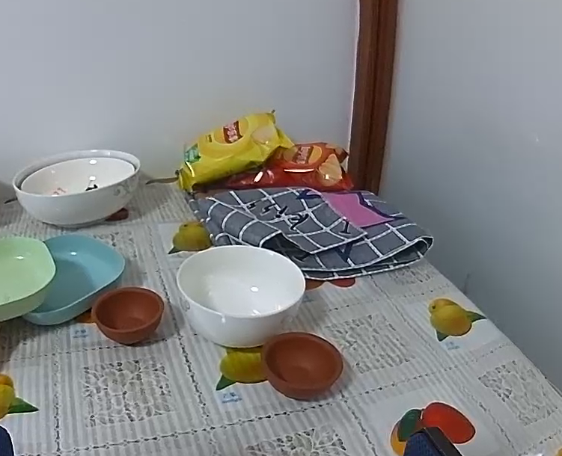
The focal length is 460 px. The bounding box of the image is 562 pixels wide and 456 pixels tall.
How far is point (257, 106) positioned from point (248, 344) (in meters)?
0.532

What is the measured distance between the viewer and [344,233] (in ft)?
1.970

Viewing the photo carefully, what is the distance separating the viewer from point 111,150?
75.1cm

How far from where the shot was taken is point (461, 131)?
0.692 meters

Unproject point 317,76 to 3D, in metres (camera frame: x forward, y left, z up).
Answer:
(0.847, -0.075, 0.289)

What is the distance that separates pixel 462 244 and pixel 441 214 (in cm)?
6.9

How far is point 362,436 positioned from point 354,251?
268mm

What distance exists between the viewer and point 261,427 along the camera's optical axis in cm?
34.9

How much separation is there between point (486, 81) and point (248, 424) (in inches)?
22.69

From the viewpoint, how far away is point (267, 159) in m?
0.718

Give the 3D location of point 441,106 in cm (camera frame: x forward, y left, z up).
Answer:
(72.3, -27.1, 20.7)

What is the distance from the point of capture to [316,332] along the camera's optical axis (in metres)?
0.465

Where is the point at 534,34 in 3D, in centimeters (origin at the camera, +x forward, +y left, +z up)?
(51.6, -34.7, 27.0)

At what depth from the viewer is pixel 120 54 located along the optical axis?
0.691 m

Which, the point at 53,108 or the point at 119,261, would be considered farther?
the point at 53,108

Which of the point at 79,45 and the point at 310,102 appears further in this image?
the point at 310,102

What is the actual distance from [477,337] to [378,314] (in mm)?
119

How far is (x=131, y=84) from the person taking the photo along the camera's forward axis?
720mm

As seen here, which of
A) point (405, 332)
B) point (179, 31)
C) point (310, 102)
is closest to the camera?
point (405, 332)

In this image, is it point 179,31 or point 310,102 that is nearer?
point 179,31

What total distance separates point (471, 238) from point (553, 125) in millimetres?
242

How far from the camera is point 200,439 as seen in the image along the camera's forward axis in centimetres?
33.0

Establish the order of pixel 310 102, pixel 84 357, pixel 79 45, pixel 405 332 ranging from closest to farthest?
pixel 84 357, pixel 405 332, pixel 79 45, pixel 310 102
